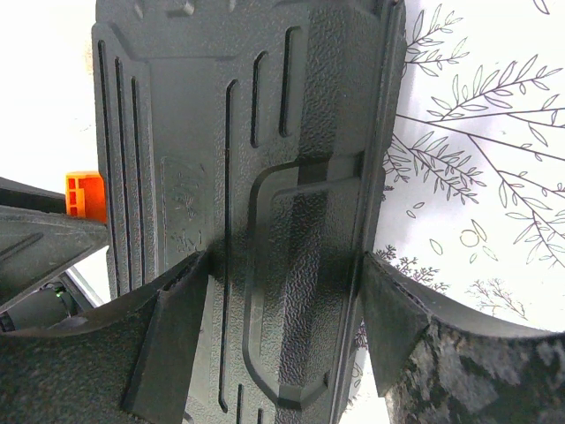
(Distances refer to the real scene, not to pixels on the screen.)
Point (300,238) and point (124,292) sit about 13.5 cm from each other.
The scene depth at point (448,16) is 12.9 cm.
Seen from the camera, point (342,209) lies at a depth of 11.8 cm.
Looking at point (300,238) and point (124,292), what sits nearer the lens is point (300,238).
